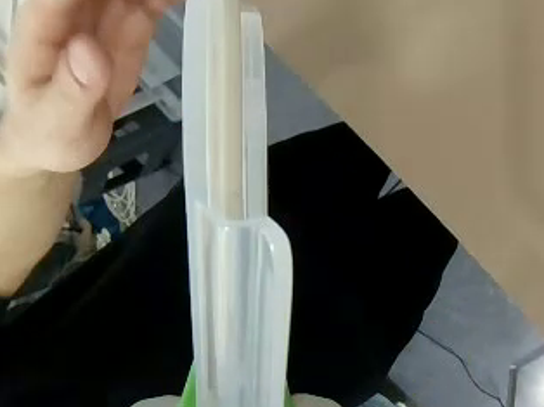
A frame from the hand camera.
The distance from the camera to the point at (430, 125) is 0.52m.
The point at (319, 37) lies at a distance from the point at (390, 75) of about 0.08m.
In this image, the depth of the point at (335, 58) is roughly 0.55m.
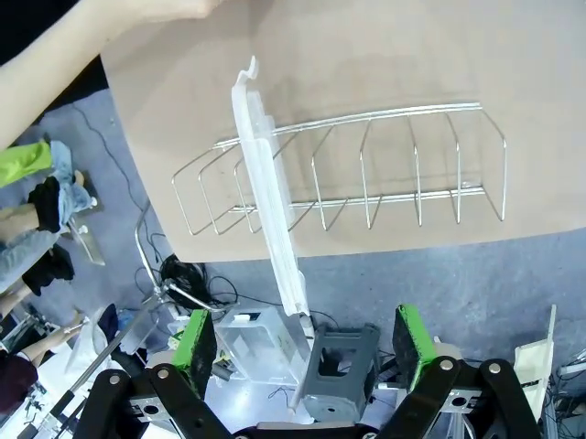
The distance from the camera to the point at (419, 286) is 1.40m.
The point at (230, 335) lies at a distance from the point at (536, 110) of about 1.85m.
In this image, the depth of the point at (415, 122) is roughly 0.31m.
